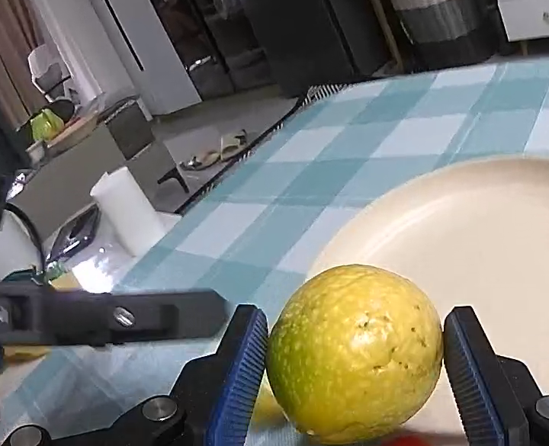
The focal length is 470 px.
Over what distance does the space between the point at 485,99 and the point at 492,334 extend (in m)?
0.31

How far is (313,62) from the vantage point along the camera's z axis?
92.98 inches

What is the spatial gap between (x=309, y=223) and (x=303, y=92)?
2.29 meters

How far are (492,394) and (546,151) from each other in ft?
1.04

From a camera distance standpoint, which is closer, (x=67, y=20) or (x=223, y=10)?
(x=223, y=10)

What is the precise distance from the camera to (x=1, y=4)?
370.7 centimetres

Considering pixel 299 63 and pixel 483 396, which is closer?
pixel 483 396

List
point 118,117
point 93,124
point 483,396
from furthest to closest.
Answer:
1. point 118,117
2. point 93,124
3. point 483,396

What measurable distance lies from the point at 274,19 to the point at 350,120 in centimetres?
198.6

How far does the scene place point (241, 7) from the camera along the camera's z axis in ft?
7.99

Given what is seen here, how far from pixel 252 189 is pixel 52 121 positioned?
3.872 feet

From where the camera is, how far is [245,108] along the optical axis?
9.860 feet

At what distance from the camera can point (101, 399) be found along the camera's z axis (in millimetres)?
338

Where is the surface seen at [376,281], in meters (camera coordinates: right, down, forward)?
(0.025, 0.015, 0.114)

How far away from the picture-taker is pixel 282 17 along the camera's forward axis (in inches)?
89.34

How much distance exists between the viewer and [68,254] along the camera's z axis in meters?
0.93

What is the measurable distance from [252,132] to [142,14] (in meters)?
1.42

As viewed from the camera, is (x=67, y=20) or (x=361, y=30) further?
(x=67, y=20)

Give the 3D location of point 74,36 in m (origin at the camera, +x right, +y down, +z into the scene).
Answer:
(-1.598, -1.388, 3.174)

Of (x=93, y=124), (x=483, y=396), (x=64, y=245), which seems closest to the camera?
(x=483, y=396)

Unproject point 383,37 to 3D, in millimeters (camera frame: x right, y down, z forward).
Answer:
(544, -966, 2248)

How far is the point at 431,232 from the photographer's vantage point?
0.995 feet

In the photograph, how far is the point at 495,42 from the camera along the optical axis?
72.20 inches
